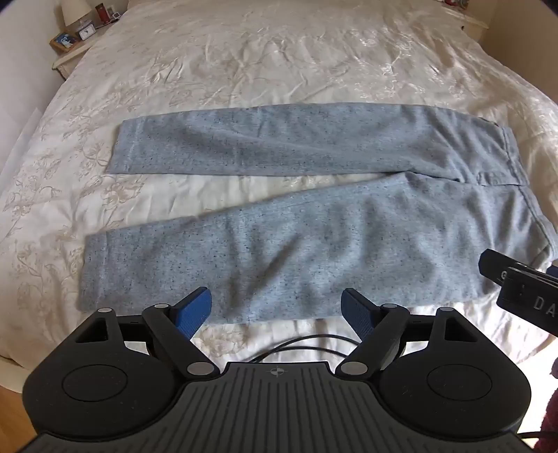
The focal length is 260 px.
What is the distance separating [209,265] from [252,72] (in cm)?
42.8

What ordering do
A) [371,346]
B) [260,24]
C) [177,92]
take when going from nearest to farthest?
[371,346]
[177,92]
[260,24]

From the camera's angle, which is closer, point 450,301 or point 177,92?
point 450,301

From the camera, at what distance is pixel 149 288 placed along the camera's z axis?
32.4 cm

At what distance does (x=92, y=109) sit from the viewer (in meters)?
0.504

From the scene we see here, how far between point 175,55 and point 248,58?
23.8 centimetres

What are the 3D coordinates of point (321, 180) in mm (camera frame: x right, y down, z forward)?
(64, -79, 374)

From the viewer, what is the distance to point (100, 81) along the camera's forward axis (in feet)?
1.831

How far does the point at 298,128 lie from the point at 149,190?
10.69 inches

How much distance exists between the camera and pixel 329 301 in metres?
0.306

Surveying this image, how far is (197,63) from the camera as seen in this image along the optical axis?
1.736 ft

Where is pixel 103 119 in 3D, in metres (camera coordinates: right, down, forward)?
(-0.420, -0.275, 0.476)

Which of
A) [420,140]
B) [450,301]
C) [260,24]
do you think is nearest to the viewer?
[450,301]

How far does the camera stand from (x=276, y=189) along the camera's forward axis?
1.222 ft

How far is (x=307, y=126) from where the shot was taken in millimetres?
419

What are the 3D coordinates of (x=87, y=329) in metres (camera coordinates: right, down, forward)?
(-0.070, 0.035, 0.071)

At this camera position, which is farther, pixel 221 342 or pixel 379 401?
pixel 221 342

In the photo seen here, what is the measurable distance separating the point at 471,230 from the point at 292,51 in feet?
1.808

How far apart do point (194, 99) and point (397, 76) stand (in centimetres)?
45.9

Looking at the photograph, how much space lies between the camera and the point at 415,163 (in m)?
0.366

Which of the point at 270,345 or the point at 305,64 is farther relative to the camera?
the point at 305,64

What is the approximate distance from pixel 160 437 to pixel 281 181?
361 mm

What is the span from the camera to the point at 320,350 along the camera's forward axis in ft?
0.952
